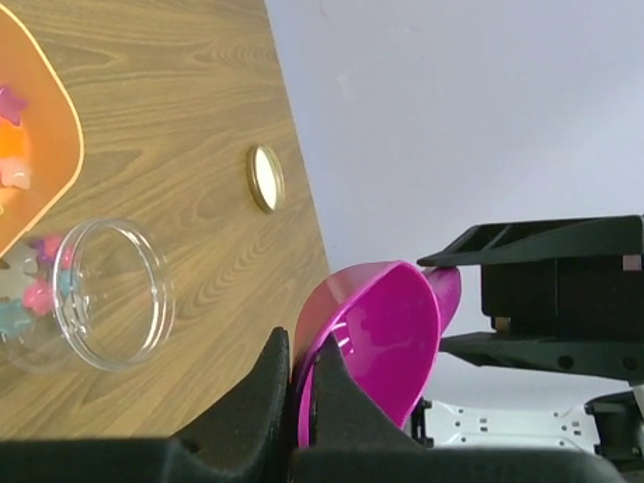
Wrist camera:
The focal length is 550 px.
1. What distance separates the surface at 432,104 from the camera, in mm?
828 millimetres
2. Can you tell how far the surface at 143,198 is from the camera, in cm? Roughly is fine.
44 centimetres
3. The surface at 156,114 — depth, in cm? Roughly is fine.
48 centimetres
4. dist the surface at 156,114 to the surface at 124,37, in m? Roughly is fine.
0.06 metres
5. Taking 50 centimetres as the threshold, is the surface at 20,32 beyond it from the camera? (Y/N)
N
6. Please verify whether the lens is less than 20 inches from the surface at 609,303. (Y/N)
Y
